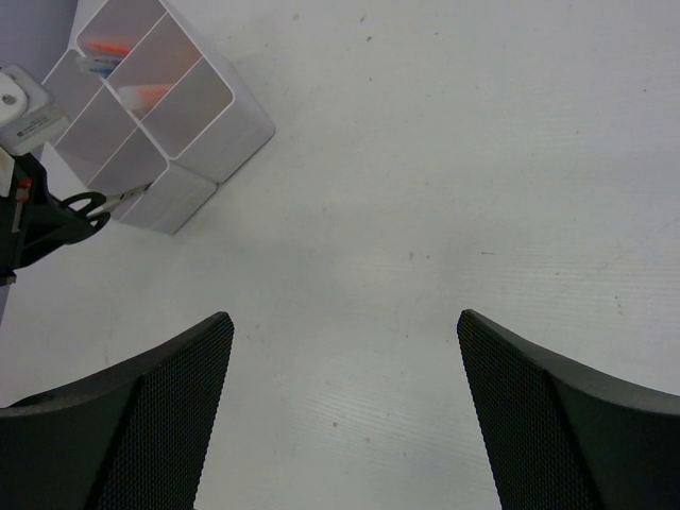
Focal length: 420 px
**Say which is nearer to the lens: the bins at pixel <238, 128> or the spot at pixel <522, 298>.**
the spot at pixel <522, 298>

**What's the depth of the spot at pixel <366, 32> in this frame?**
roughly 42.5 centimetres

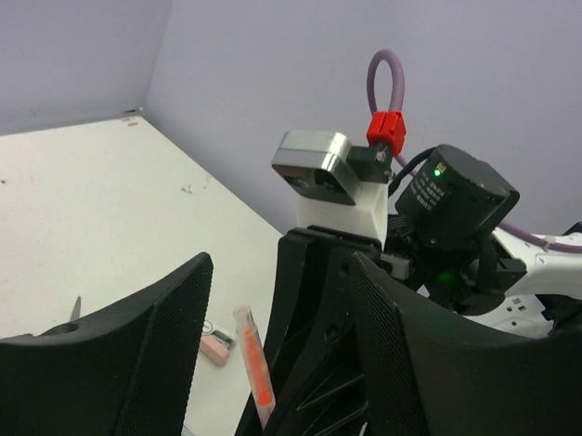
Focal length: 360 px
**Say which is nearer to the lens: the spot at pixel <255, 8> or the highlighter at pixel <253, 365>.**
the highlighter at pixel <253, 365>

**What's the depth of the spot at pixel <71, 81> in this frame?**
roughly 72.5 centimetres

